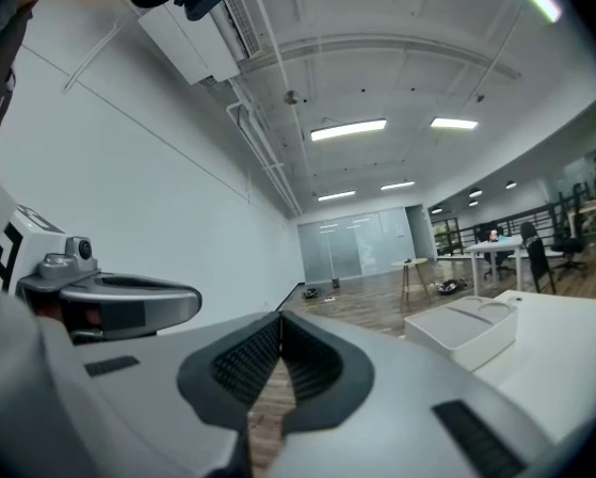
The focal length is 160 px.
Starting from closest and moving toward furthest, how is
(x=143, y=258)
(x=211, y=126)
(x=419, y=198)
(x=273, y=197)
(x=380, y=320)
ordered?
(x=143, y=258) < (x=211, y=126) < (x=380, y=320) < (x=273, y=197) < (x=419, y=198)

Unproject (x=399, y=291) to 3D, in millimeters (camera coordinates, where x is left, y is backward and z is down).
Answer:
(-2163, -3109, 1127)

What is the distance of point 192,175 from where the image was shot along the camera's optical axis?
4.389 feet

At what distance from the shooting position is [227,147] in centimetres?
208.3

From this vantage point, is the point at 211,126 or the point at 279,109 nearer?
the point at 211,126

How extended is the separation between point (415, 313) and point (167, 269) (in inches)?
116.62

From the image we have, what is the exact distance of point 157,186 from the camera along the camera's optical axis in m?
0.937

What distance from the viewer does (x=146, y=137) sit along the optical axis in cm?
79.8

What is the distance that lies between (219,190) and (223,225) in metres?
0.446

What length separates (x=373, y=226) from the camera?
5.526m

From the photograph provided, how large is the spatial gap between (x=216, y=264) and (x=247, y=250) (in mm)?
790

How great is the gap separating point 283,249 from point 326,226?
6.905 feet

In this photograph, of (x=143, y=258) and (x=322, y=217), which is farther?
(x=322, y=217)

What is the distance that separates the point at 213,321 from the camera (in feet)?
4.450

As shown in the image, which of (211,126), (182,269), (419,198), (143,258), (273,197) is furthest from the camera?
(419,198)

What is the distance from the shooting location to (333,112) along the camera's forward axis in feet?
8.474

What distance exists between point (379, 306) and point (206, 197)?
3.086 meters

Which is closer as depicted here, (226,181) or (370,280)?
(226,181)

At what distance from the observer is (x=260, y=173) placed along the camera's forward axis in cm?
344.3

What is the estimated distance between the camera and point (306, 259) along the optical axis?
5.807 metres

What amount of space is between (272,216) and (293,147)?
1771 millimetres

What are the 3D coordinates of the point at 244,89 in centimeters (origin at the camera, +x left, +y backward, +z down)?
(56.0, -132.1, -167.3)

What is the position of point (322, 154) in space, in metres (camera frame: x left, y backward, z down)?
(-0.687, -3.994, -2.261)
